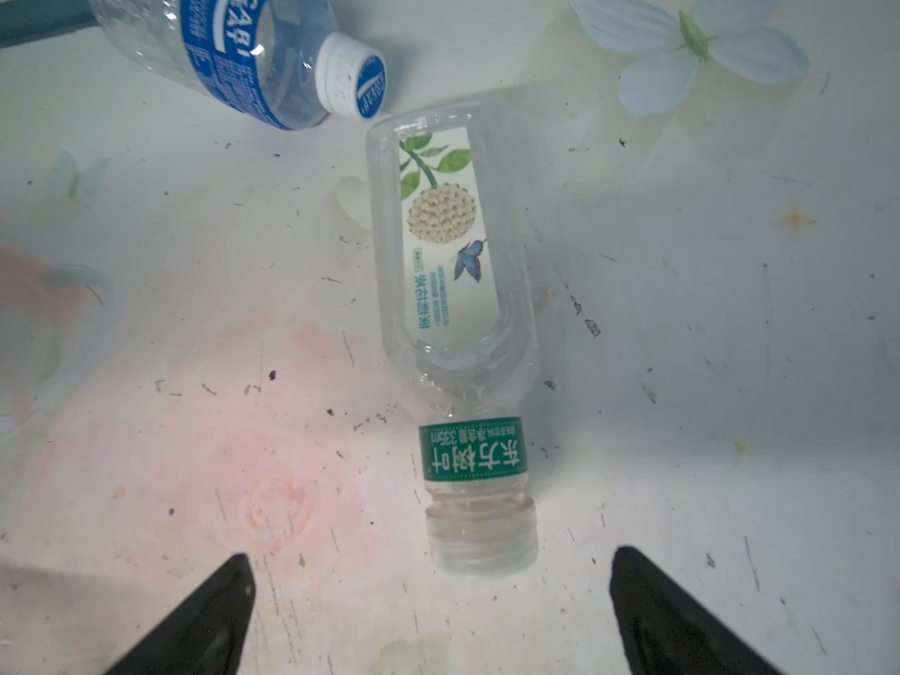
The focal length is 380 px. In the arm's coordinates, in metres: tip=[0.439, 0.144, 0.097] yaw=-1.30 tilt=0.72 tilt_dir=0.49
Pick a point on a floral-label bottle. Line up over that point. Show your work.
Floral-label bottle: at (454, 245)
Spot straight below the gripper: (458, 515)
Gap right in the picture ~ 0.007 m
Gap up in the picture ~ 0.093 m
Picture right, in the arm's axes = (cos(yaw), sin(yaw)) = (cos(-1.30), sin(-1.30)) = (0.267, -0.964)
Picture up, in the arm's axes = (-sin(yaw), cos(yaw)) = (0.964, 0.267)
Move = gap right * picture right + gap up * picture up = 0.007 * (0.267, -0.964) + 0.093 * (0.964, 0.267) = (0.092, 0.018) m
Goal = tip + move = (0.439, 0.144) + (0.092, 0.018) = (0.531, 0.162) m
Length of the move = sqrt(0.092**2 + 0.018**2) = 0.094 m
Lined up before moving (within 0.02 m)? 0.094 >= 0.02, so no
